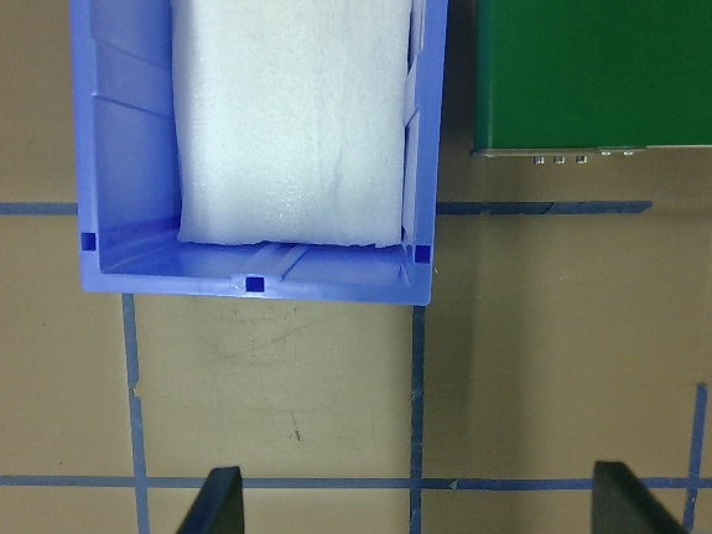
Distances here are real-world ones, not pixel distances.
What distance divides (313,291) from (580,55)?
22.9 centimetres

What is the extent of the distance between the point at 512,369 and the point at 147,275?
29.9 centimetres

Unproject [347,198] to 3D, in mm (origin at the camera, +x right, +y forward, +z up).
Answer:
(-6, 425, 50)

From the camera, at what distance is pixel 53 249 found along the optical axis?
473 millimetres

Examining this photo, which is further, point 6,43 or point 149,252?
point 6,43

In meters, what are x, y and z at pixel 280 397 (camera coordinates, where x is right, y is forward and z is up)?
(-0.064, 0.487, -0.110)

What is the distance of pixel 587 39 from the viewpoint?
1.201 ft

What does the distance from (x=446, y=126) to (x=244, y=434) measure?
306 mm

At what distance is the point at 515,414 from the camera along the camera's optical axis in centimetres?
48.3

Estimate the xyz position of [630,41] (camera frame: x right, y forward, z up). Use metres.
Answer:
(0.176, 0.365, 0.144)

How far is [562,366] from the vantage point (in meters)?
0.475

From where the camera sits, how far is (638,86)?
368 mm

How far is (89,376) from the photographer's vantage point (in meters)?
0.489

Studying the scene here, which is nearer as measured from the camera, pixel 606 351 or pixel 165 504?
pixel 606 351

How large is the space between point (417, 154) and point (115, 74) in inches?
7.22

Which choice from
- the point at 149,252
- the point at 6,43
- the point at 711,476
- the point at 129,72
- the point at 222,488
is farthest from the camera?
the point at 711,476

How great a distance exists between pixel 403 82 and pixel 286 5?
0.097m

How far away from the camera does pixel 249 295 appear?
0.329 m

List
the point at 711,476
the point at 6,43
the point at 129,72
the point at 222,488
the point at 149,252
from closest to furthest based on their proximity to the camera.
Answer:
1. the point at 222,488
2. the point at 129,72
3. the point at 149,252
4. the point at 6,43
5. the point at 711,476

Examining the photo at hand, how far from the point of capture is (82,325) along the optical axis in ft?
1.583

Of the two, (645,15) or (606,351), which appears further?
(606,351)

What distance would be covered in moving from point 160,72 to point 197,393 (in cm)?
25.7

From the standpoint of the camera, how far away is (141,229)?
1.257 ft
